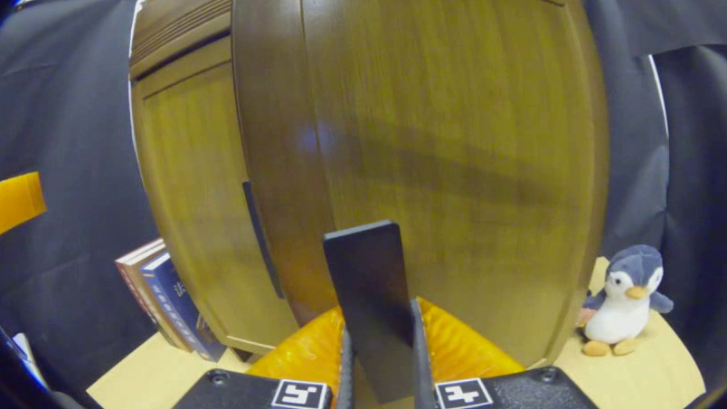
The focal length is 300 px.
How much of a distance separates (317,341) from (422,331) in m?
0.037

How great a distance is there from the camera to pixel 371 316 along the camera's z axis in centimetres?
9.7

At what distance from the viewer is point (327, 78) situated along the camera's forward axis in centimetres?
9.6

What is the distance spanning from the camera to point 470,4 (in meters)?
0.089

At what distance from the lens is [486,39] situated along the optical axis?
0.094 m

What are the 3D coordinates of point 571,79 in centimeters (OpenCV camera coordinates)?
(10.0, -6.8, 10.0)

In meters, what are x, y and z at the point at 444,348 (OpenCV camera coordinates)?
(0.025, 0.054, 0.081)

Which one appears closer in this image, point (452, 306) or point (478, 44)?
point (478, 44)

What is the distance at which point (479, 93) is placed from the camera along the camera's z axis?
0.102 m

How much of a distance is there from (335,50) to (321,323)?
0.384 ft

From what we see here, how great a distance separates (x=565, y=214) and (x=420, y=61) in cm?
11.0

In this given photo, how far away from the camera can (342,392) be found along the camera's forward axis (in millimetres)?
62

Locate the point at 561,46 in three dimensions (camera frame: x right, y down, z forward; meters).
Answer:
(0.093, -0.085, 0.093)

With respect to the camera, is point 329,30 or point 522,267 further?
point 522,267

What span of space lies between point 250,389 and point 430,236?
0.095 metres

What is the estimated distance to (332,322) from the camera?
103mm

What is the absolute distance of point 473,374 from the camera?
0.211 ft

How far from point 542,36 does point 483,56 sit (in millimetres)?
37

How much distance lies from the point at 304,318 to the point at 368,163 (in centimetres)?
8.2

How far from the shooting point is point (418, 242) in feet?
0.397
